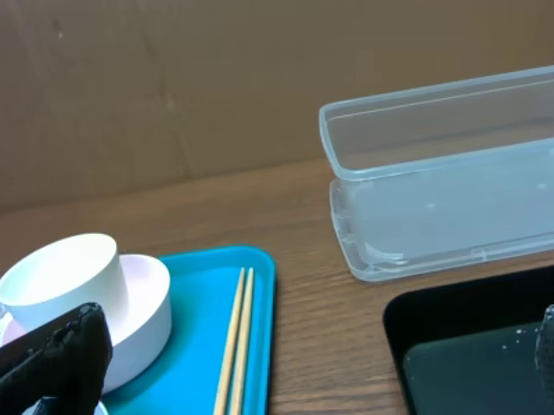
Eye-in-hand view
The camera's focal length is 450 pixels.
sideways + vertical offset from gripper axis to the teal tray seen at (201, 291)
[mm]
You'd move 111 mm to the left and 204 mm down.
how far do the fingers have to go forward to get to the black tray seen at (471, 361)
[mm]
It's 147 mm.
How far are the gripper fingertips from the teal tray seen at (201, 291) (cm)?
Approximately 34.2 cm.
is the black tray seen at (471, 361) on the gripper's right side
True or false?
True.
